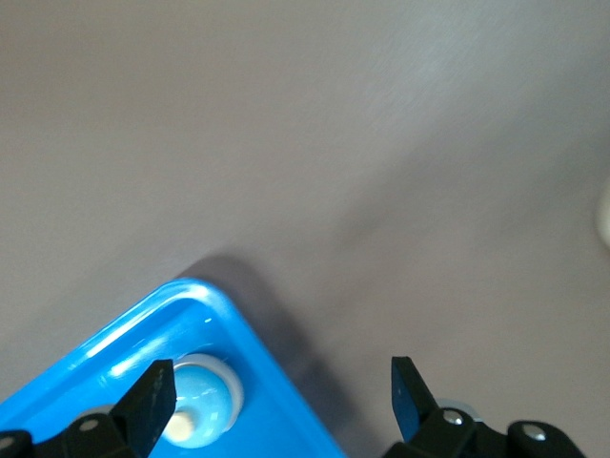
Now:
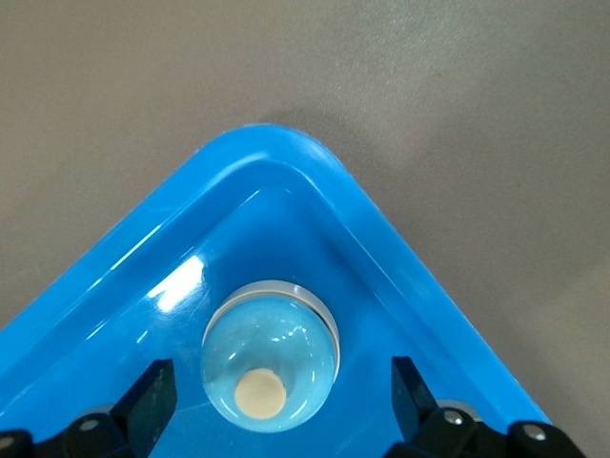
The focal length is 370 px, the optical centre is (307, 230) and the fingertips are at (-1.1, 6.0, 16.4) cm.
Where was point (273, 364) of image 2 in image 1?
[189, 411]
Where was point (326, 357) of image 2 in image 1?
[224, 408]
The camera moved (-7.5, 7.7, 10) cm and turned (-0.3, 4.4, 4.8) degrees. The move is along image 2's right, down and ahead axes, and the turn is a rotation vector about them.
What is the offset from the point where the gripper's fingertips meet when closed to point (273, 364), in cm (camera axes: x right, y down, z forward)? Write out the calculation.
In image 1: (189, 411)
Lens distortion: small
With the camera's turn undone = (189, 411) rotated by (0.3, -4.4, -4.8) degrees = (173, 424)
Parallax in x = 173 - 273 = -100 px
Pixels from centre = 173 - 307 = -134 px
Depth = (focal length * move right - pixels from centre * move ahead) / parallax = (370 * (-7.5) - (-134) * 10) / (-100) = (-2775 - (-1340)) / (-100) = -1435 / (-100) = 14.3 cm
Right of the camera = (x - centre x) * depth / focal length = (273 - 307) * 14.3 / 370 = -1.3 cm
Down from the camera = (y - centre y) * depth / focal length = (364 - 230) * 14.3 / 370 = 5.2 cm
From the fingertips = (right, down, depth) - fingertips = (-1.3, 5.2, 14.3) - (-1.1, 6.0, 16.4) = (-0.2, -0.8, -2.1) cm
Would closing now pinch that exact spot? yes
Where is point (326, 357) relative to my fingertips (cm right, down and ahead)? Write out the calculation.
In image 1: (224, 408)
Lens distortion: small
With the camera's turn undone = (224, 408) rotated by (0.3, -4.4, -4.8) degrees = (209, 417)
Parallax in x = 209 - 326 = -117 px
Pixels from centre = 209 - 307 = -98 px
Depth = (focal length * move right - pixels from centre * move ahead) / parallax = (370 * (-7.5) - (-98) * 10) / (-117) = (-2775 - (-980)) / (-117) = -1795 / (-117) = 15.3 cm
Right of the camera = (x - centre x) * depth / focal length = (326 - 307) * 15.3 / 370 = 0.8 cm
Down from the camera = (y - centre y) * depth / focal length = (357 - 230) * 15.3 / 370 = 5.3 cm
From the fingertips = (right, down, depth) - fingertips = (0.8, 5.3, 15.3) - (-1.1, 6.0, 16.4) = (1.9, -0.7, -1.1) cm
Would closing now pinch that exact spot? yes
